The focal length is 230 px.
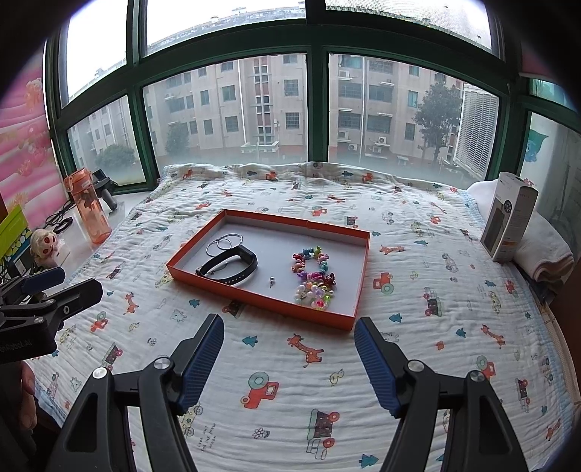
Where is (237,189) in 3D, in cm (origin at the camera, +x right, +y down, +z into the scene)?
(-14.6, -12.9, 62.0)

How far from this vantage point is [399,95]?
1.682 ft

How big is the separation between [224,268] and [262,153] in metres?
0.443

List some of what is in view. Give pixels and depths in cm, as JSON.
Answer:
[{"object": "bed", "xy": [419, 333], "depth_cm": 25.3}]

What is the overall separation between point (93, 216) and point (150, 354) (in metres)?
0.467

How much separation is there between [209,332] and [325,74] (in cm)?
64.2

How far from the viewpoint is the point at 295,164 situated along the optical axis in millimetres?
659

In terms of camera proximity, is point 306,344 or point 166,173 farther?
point 166,173

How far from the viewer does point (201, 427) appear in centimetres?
16.4

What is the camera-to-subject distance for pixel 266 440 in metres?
0.159

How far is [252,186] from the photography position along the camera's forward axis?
24.96 inches

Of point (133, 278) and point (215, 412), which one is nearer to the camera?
point (215, 412)

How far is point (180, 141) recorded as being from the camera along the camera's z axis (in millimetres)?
692

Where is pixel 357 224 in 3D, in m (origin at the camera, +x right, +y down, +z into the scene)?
(0.140, -0.026, 0.472)

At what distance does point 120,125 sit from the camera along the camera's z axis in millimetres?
653

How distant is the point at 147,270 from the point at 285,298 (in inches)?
10.78

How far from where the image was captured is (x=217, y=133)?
66.7 cm

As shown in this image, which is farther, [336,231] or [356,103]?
[356,103]
